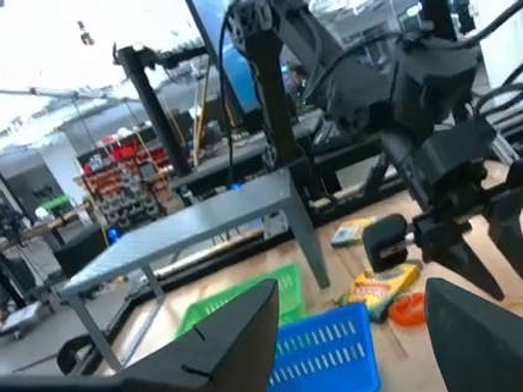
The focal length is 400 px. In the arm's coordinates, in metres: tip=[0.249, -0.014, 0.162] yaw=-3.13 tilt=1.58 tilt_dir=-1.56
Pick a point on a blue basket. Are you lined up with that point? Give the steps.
Blue basket: pixel (324, 380)
Going straight down, the gripper lands: below the picture
Offset right in the picture ~ -0.082 m
Offset up in the picture ~ 0.193 m
Picture right, in the arm's axes = (cos(yaw), sin(yaw)) = (cos(-3.13), sin(-3.13)) = (-1.000, -0.012)
Picture up, in the arm's axes = (-sin(yaw), cos(yaw)) = (0.012, -1.000)
Move = offset right * picture right + offset up * picture up = -0.082 * (-1.000, -0.012) + 0.193 * (0.012, -1.000) = (0.084, -0.192) m
New position = tip + move = (0.249, -0.014) + (0.084, -0.192) = (0.333, -0.206) m
Distance to move = sqrt(0.084**2 + (-0.192)**2) = 0.210 m
Lined up (within 0.02 m)? 0.210 >= 0.02, so no
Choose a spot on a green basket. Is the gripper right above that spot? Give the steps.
Green basket: pixel (286, 275)
Going straight down, the gripper lands: below the picture
Offset right in the picture ~ -0.115 m
Offset up in the picture ~ 0.348 m
Picture right, in the arm's axes = (cos(yaw), sin(yaw)) = (cos(-3.13), sin(-3.13)) = (-1.000, -0.012)
Picture up, in the arm's axes = (-sin(yaw), cos(yaw)) = (0.012, -1.000)
Move = offset right * picture right + offset up * picture up = -0.115 * (-1.000, -0.012) + 0.348 * (0.012, -1.000) = (0.119, -0.347) m
New position = tip + move = (0.249, -0.014) + (0.119, -0.347) = (0.368, -0.361) m
Distance to move = sqrt(0.119**2 + (-0.347)**2) = 0.367 m
Lined up (within 0.02 m)? 0.367 >= 0.02, so no
